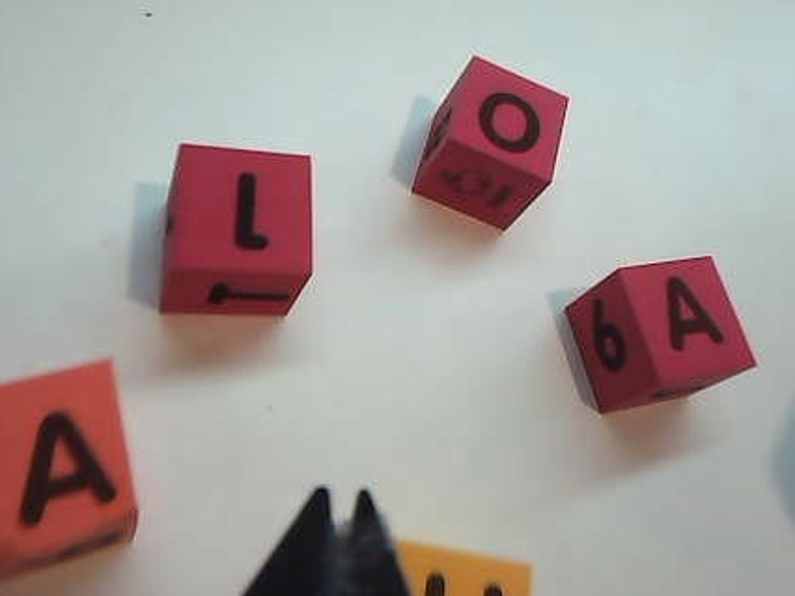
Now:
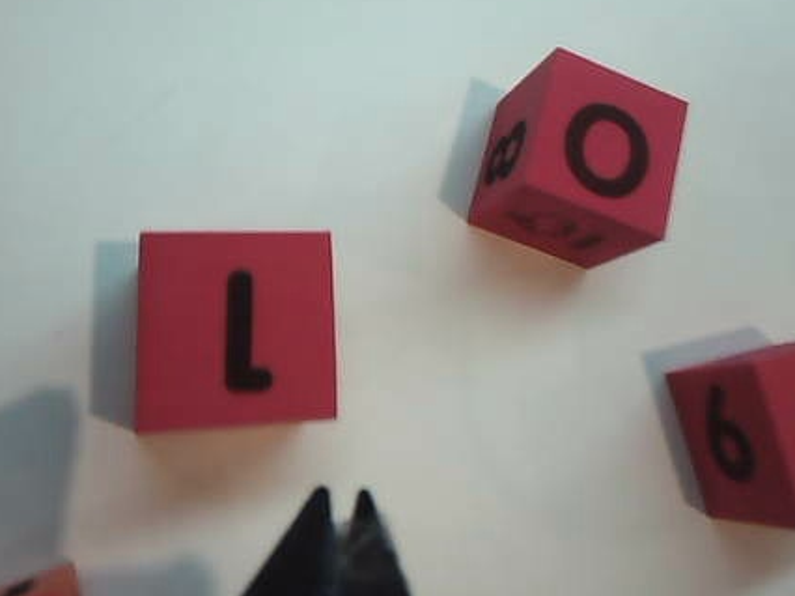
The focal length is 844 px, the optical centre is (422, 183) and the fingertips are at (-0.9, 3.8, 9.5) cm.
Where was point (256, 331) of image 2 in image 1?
[257, 212]
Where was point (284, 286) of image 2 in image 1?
[277, 186]
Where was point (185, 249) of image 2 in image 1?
[209, 156]
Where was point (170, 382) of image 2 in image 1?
[194, 237]
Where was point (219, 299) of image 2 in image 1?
[232, 189]
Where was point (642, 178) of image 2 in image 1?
[536, 141]
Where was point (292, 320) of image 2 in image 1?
[282, 207]
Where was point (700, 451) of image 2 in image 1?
[590, 357]
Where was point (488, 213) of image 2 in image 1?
[426, 180]
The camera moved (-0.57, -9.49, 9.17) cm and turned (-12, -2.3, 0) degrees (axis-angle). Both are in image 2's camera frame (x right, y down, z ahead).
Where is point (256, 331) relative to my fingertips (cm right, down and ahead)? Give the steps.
Match in image 1: (257, 212)
Lens distortion: small
Corrected for the turn = (257, 212) rotated by (12, 2.3, 0) degrees = (290, 34)
Shift in y = 34 - 331 = -297 px
Pixels from centre = 34 - 183 = -149 px
Depth = (focal length * move down - pixels from centre * move ahead) / shift = (844 * (-9.49) - (-149) * 9.17) / (-297) = (-8009.56 - (-1366.33)) / (-297) = -6643.23 / (-297) = 22.4 cm
Right of the camera = (x - centre x) * depth / focal length = (256 - 422) * 22.4 / 844 = -4.4 cm
Down from the camera = (y - centre y) * depth / focal length = (331 - 183) * 22.4 / 844 = 3.9 cm
From the fingertips = (right, down, depth) - fingertips = (-4.4, 3.9, 22.4) - (-0.9, 3.8, 9.5) = (-3.5, 0.1, 12.9) cm
Between the fingers? no
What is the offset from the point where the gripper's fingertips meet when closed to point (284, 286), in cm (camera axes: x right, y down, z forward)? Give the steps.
Match in image 1: (277, 186)
Lens distortion: small
Corrected for the turn = (277, 186) rotated by (12, 2.3, 0) degrees = (309, 7)
Shift in y = 7 - 286 = -279 px
Pixels from centre = 7 - 183 = -176 px
Depth = (focal length * move down - pixels from centre * move ahead) / shift = (844 * (-9.49) - (-176) * 9.17) / (-279) = (-8009.56 - (-1613.92)) / (-279) = -6395.64 / (-279) = 22.9 cm
Right of the camera = (x - centre x) * depth / focal length = (284 - 422) * 22.9 / 844 = -3.7 cm
Down from the camera = (y - centre y) * depth / focal length = (286 - 183) * 22.9 / 844 = 2.8 cm
From the fingertips = (right, down, depth) - fingertips = (-3.7, 2.8, 22.9) - (-0.9, 3.8, 9.5) = (-2.8, -1.0, 13.4) cm
Between the fingers? no
